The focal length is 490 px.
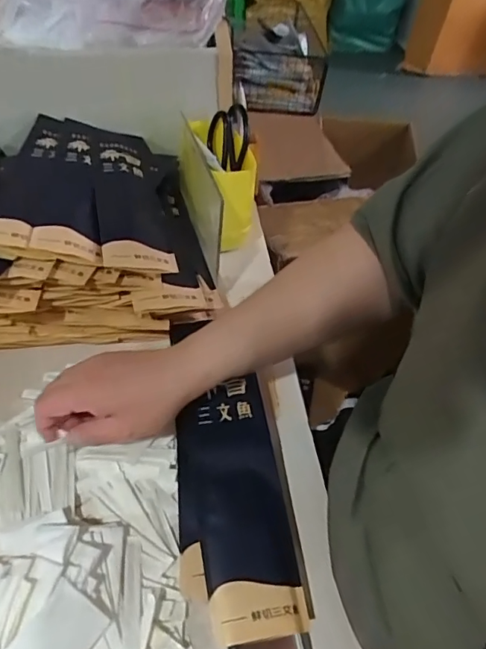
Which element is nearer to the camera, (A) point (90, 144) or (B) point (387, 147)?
(A) point (90, 144)

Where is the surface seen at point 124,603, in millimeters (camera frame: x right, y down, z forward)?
(-90, 212, 364)

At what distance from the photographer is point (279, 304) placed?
1.330ft

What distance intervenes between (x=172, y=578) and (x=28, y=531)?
0.123 m

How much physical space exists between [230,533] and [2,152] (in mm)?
565

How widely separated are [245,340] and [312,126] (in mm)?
765

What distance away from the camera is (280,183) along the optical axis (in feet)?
3.515

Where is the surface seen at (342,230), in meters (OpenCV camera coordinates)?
(0.083, -0.078, 0.418)

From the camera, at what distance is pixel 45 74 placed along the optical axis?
0.600 m

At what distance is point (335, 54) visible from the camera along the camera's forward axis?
252.4 cm

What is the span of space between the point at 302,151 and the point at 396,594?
0.900 meters

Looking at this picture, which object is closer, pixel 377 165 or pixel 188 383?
pixel 188 383

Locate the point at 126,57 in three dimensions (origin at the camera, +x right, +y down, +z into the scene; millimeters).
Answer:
(-144, -328, 614)

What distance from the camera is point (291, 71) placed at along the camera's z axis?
2.465 ft

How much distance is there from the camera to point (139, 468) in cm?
43.7

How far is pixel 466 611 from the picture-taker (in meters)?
0.272

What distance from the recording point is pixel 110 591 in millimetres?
367

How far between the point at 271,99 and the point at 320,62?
90 mm

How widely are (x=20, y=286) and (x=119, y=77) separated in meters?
0.346

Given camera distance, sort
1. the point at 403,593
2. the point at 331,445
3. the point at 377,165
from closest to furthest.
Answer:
the point at 403,593
the point at 331,445
the point at 377,165

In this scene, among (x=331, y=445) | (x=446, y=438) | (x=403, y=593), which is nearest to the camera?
(x=446, y=438)

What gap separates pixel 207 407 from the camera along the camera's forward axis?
0.448 metres

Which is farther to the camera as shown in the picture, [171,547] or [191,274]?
[191,274]
